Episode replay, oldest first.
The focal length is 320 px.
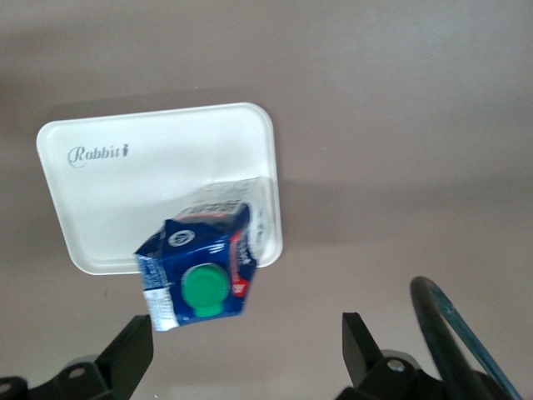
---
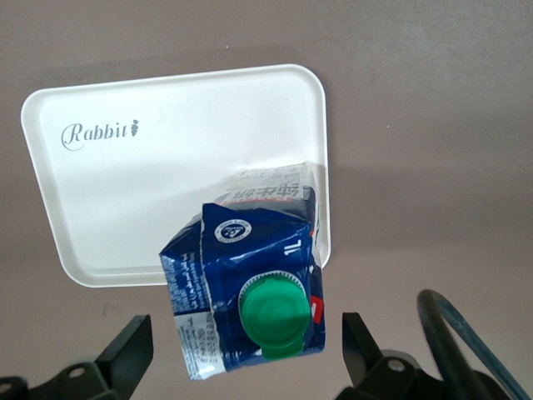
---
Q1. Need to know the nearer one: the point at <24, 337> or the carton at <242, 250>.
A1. the carton at <242, 250>

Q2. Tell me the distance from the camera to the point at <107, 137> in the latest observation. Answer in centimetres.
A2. 33.1 centimetres

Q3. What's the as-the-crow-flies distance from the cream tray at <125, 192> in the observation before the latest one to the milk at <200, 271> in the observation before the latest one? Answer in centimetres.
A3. 25.8 centimetres

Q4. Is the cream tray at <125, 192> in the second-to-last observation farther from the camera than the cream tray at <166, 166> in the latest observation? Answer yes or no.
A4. yes

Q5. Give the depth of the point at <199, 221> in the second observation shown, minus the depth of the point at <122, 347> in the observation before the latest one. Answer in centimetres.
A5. 4.4 centimetres

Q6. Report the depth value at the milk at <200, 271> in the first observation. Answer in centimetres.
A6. 22.8 centimetres

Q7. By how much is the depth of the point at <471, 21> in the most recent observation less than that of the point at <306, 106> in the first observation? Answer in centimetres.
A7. 10.2 centimetres

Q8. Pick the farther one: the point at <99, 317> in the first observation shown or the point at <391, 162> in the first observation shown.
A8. the point at <99, 317> in the first observation shown

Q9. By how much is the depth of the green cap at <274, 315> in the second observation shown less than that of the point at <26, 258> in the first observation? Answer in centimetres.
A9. 34.4 centimetres

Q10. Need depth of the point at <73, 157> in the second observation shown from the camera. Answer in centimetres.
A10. 33.8 centimetres

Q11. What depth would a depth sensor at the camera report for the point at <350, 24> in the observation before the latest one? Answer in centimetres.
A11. 35.7 centimetres

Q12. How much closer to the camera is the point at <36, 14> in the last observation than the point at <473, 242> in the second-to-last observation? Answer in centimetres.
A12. 11.7 centimetres

